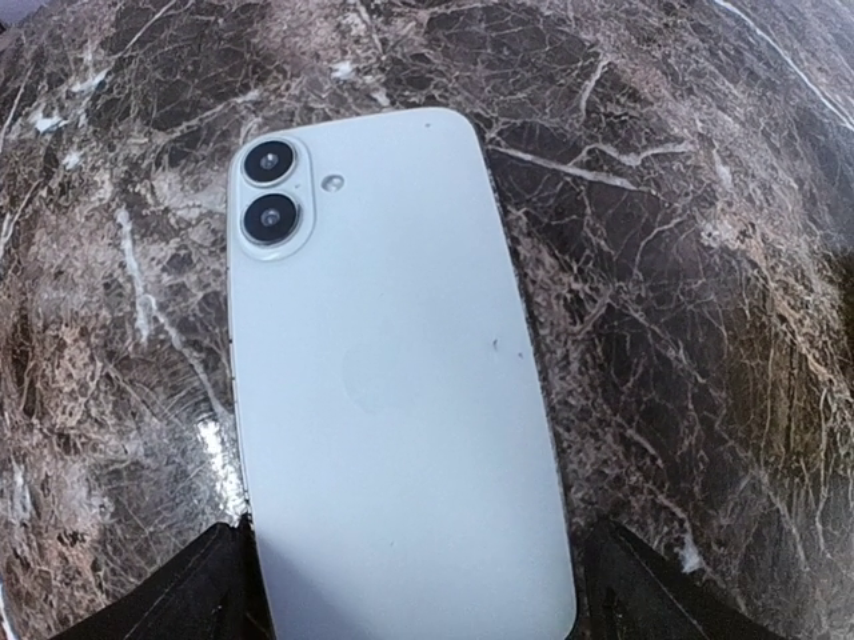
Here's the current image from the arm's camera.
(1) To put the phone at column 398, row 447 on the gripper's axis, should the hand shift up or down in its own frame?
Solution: Shift up.
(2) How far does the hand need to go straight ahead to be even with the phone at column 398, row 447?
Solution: 0.5 inches more.
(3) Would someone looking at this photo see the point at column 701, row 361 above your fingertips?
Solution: Yes.
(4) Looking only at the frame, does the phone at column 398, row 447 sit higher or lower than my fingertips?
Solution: The phone at column 398, row 447 is higher in the frame.
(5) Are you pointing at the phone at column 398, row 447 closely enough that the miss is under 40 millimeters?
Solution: yes
